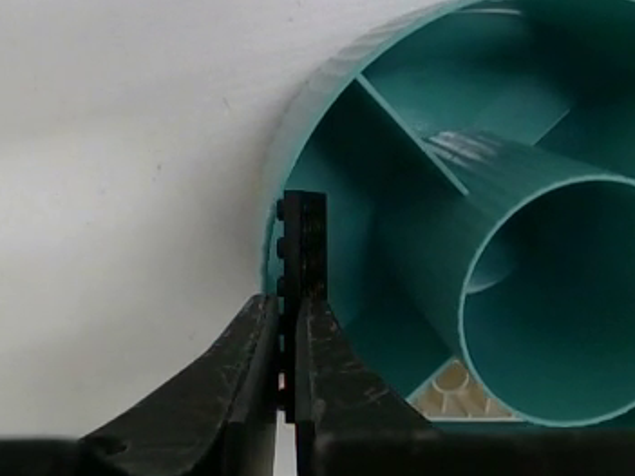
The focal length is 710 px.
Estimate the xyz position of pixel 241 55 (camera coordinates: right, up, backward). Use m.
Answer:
(-0.028, 0.066, -0.256)

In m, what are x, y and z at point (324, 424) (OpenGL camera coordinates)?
(0.001, -0.021, -0.080)

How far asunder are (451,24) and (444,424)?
13.5 cm

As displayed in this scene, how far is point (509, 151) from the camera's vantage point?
0.630 ft

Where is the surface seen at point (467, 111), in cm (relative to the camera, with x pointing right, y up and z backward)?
(5.2, 4.4, -24.6)

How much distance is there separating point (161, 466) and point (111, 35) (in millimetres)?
217

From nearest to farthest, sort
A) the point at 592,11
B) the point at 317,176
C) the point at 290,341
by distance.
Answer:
1. the point at 290,341
2. the point at 592,11
3. the point at 317,176

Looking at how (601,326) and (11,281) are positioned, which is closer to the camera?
(601,326)

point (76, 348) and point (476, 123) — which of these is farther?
point (76, 348)

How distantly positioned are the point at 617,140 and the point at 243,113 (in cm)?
12.9

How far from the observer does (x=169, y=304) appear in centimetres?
27.6

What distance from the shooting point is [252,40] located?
0.838 feet

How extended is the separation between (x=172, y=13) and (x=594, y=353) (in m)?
0.178

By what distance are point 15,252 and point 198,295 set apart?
0.229ft

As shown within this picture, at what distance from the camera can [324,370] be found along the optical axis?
0.100 m

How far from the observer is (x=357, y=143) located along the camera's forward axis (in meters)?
0.229

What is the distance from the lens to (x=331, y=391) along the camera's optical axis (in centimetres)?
9.2

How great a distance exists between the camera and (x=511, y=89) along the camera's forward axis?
0.801 ft

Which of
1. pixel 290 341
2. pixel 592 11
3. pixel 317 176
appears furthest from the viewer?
pixel 317 176

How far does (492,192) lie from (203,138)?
0.128 meters

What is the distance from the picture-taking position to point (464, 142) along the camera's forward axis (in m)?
0.219

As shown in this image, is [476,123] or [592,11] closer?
[592,11]

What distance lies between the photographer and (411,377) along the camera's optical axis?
0.651 ft
